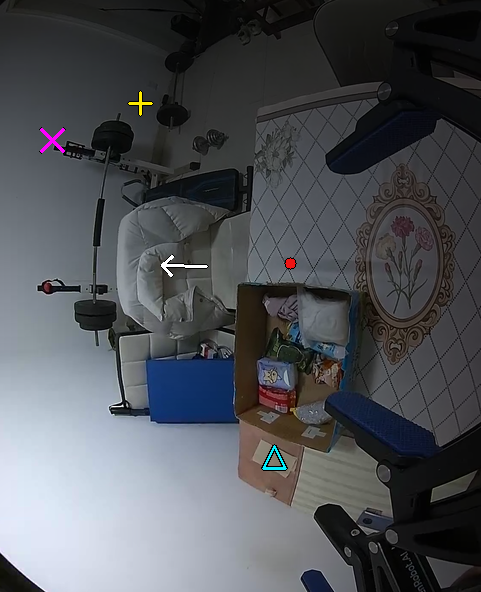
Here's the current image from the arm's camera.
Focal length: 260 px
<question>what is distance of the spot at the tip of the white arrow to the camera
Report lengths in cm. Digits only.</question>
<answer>102.4</answer>
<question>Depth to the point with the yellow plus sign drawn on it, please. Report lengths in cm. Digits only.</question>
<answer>190.0</answer>
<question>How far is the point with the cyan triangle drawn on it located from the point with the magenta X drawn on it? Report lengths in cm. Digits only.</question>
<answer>242.5</answer>
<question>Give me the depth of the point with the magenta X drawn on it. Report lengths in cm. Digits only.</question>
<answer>139.7</answer>
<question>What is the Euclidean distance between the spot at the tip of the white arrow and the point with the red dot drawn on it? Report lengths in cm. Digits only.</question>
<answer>60.0</answer>
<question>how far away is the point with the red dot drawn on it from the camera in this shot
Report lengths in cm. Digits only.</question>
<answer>61.2</answer>
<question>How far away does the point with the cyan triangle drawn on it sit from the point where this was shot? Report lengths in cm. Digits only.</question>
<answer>66.7</answer>
